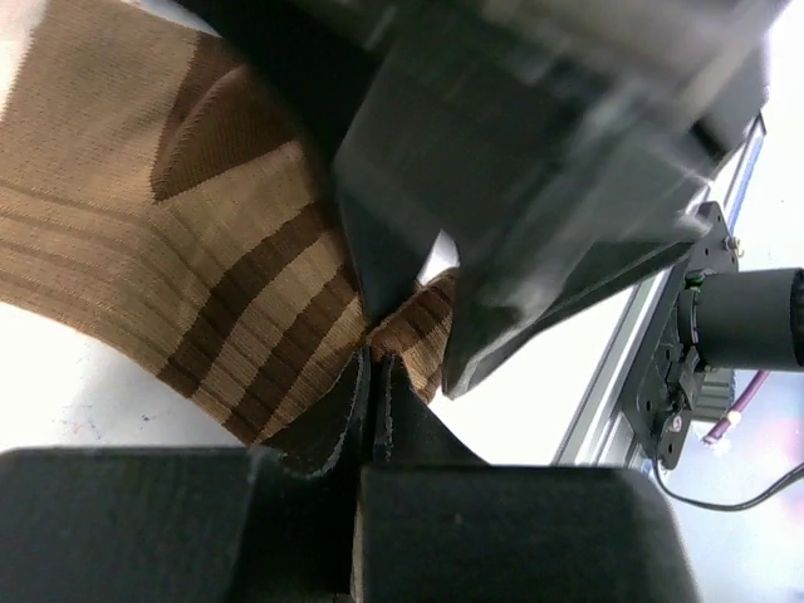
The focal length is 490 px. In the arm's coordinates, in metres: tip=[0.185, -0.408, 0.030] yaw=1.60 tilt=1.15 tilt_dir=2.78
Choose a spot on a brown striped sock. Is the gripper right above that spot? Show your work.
Brown striped sock: pixel (166, 226)
Where the gripper would land: (380, 363)
Offset right in the image ≈ -0.062 m
Offset up in the image ≈ 0.032 m
Image right, in the arm's axes = (cos(yaw), sin(yaw)) = (cos(1.60), sin(1.60)) = (-0.029, 1.000)
Image up, in the arm's axes = (-sin(yaw), cos(yaw)) = (-1.000, -0.029)
Move = offset right × image right + offset up × image up = -0.062 × (-0.029, 1.000) + 0.032 × (-1.000, -0.029) = (-0.030, -0.063) m
Goal = tip + move = (0.185, -0.408) + (-0.030, -0.063) = (0.155, -0.471) m
Length of the move = √((-0.030)² + (-0.063)²) = 0.070 m
Lined up (within 0.02 m)? 0.070 ≥ 0.02, so no
